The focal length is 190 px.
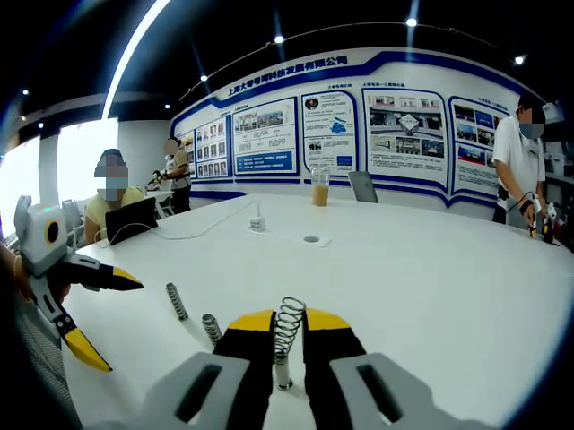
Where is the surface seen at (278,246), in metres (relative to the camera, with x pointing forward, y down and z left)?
(0.450, 0.061, 0.028)

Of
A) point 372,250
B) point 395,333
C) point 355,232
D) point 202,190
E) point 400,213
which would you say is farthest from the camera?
point 202,190

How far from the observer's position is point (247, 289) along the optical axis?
0.288m

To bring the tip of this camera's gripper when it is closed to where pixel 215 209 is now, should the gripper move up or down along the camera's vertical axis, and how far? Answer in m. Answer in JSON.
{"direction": "up", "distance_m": 0.122}

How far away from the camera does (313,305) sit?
0.250 meters

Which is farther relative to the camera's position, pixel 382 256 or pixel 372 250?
pixel 372 250

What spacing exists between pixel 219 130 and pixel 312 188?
2817 millimetres

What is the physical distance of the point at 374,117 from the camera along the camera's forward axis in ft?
5.517

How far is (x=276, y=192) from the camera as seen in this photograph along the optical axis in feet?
8.671

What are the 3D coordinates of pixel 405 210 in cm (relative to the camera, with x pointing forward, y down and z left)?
(79.4, -5.6, -56.2)

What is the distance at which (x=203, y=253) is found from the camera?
416 millimetres

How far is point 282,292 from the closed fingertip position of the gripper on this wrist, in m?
0.165

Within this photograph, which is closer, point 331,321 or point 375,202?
point 331,321

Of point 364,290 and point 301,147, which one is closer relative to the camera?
point 364,290

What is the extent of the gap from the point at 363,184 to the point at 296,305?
43.67 inches

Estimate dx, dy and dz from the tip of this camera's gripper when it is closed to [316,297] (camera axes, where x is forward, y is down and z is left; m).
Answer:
(0.141, 0.053, -0.035)

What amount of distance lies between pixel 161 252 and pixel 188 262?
123 mm

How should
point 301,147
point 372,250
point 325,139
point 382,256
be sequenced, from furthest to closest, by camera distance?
point 301,147 > point 325,139 > point 372,250 > point 382,256

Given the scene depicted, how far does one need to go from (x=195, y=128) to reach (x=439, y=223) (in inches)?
162.77

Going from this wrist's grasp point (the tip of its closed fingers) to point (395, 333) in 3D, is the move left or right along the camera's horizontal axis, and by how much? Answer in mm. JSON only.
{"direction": "right", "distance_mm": 128}

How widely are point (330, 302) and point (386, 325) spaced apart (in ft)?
0.295

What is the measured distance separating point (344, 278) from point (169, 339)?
0.292 meters

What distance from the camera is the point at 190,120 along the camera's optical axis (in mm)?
3221

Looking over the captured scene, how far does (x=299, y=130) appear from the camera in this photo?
218.3cm

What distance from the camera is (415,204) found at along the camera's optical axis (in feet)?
5.711

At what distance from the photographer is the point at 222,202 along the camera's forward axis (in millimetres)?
1029

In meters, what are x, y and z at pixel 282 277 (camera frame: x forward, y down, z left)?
(0.324, 0.099, 0.013)
